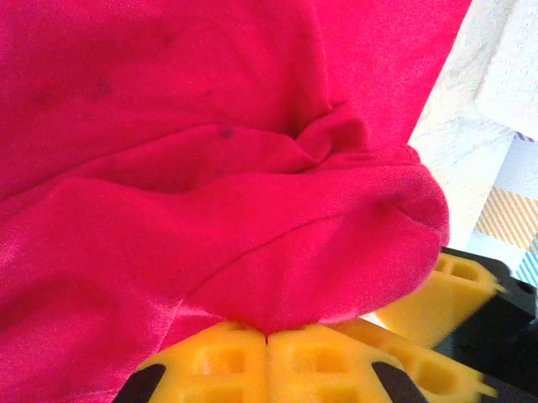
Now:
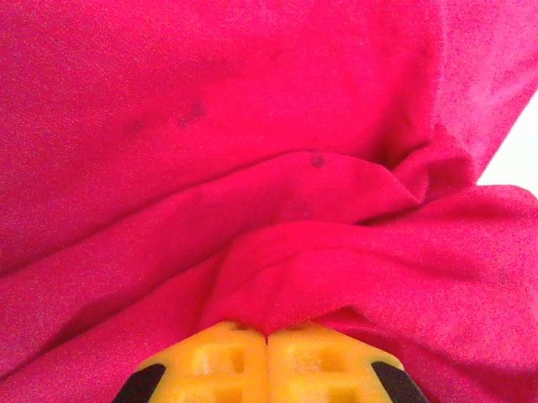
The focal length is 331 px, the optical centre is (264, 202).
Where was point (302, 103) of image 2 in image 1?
[203, 82]
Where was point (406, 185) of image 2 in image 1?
[310, 152]
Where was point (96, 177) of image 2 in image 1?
[8, 145]
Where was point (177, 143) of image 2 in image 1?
[85, 117]
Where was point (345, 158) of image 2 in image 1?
[254, 131]
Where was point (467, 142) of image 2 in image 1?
[383, 121]
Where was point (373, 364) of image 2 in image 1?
on the gripper
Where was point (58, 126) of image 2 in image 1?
out of view
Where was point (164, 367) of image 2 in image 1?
on the gripper
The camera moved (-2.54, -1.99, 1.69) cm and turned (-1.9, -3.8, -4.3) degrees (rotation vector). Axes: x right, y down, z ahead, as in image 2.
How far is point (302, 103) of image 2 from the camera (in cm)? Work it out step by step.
Same point in image 1: (203, 82)
Lens distortion: small
Corrected for the turn = (203, 82) rotated by (1.9, 3.8, 4.3) degrees = (234, 67)
Shift in x = 234 - 302 = -68 px
Pixels from centre = 234 - 264 = -30 px
Depth = (focal length · move right - pixels from centre · move ahead) / shift = (331 · (-2.54) - (-30) · 1.69) / (-68) = (-840.74 - (-50.7)) / (-68) = -790.04 / (-68) = 11.6 cm
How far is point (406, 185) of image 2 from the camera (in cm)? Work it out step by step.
Same point in image 1: (310, 152)
Lens distortion: small
Corrected for the turn = (310, 152) rotated by (1.9, 3.8, 4.3) degrees = (337, 145)
Shift in x = 337 - 406 = -69 px
Pixels from centre = 337 - 264 = 73 px
Depth = (focal length · move right - pixels from centre · move ahead) / shift = (331 · (-2.54) - 73 · 1.69) / (-69) = (-840.74 - 123.37) / (-69) = -964.11 / (-69) = 14.0 cm
